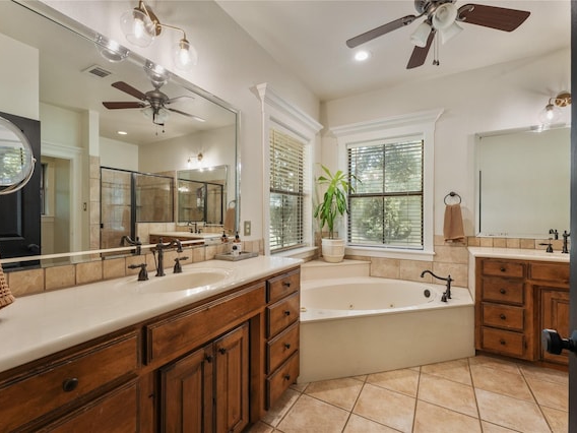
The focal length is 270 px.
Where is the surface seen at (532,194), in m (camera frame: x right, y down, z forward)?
(2.45, -0.22, 2.70)

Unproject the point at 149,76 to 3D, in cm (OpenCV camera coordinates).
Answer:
(-80, -80, 156)

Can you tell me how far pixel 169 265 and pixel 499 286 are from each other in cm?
263

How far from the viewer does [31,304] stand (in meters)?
0.96

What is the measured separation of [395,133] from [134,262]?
300cm

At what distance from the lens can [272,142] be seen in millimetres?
2821

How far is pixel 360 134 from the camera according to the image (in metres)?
3.41

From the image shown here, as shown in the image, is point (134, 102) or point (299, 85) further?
point (299, 85)

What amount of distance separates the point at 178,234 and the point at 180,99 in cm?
88

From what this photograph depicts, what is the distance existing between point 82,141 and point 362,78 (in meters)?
2.78

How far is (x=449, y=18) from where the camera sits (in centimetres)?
161

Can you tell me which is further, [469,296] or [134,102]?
[469,296]

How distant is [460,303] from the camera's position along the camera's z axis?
2394 millimetres

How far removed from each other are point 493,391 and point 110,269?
8.60 feet

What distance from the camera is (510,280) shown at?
227 cm

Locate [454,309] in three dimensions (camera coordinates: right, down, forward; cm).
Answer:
(146, 81, 236)

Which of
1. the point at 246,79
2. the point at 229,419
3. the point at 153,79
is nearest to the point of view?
the point at 229,419

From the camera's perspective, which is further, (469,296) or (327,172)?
(327,172)

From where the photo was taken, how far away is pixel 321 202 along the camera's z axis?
3.63 m

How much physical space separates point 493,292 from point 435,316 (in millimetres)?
545

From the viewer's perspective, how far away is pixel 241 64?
225 cm

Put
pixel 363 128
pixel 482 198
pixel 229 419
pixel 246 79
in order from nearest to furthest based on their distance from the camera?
1. pixel 229 419
2. pixel 246 79
3. pixel 482 198
4. pixel 363 128

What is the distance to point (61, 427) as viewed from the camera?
28.1 inches
